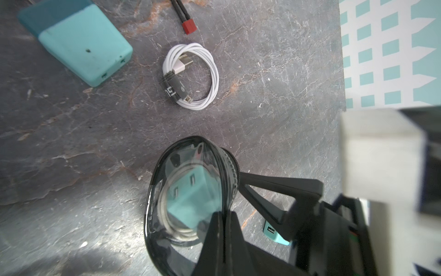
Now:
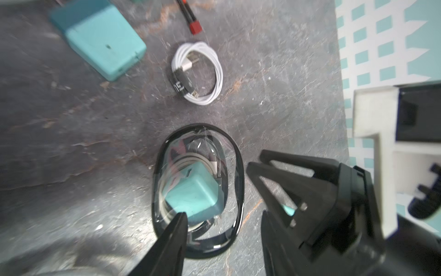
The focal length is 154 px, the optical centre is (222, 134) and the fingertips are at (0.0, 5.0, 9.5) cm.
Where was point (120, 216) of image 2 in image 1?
[106, 231]
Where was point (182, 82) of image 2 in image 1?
[173, 87]
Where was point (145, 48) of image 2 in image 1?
[131, 51]
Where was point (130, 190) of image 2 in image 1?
[117, 203]
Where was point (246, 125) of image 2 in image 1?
[243, 130]
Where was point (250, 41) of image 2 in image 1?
[248, 39]
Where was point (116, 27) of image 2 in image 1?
[97, 28]
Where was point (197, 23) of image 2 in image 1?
[191, 21]
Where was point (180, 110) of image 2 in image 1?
[173, 115]
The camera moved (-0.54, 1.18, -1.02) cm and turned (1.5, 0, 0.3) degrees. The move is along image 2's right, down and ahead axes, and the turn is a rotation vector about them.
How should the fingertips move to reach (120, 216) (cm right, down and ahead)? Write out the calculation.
Match in image 1: (106, 231)
Lens distortion: small
Corrected for the turn = (106, 231) rotated by (-1.5, 0, -0.3) degrees = (105, 237)
Disparity in y = 237 - 216 = 21 px
Pixels from centre = 237 - 134 = 103 px
Depth = (focal length · move down - pixels from centre · move ahead) / disparity = (154 · 1.18 - 103 · (-1.02)) / 21 = (181.72 - (-105.06)) / 21 = 286.78 / 21 = 13.7 cm
Right of the camera ≈ -9.1 cm
Down from the camera ≈ 6.8 cm
From the fingertips = (right, down, depth) - fingertips = (-9.1, 6.8, 13.7) - (0.0, 5.0, 9.5) = (-9.1, 1.8, 4.2) cm
Between the fingers? no
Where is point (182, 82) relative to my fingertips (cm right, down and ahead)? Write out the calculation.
Match in image 1: (173, 87)
Lens distortion: small, but non-square pixels can throw off triangulation
Depth by eye ≈ 15.6 cm
Right of the camera ≈ -4.1 cm
Down from the camera ≈ -4.9 cm
From the fingertips = (right, down, depth) - fingertips = (-4.1, -4.9, 15.6) - (0.0, 5.0, 9.5) = (-4.1, -9.9, 6.1) cm
Between the fingers? no
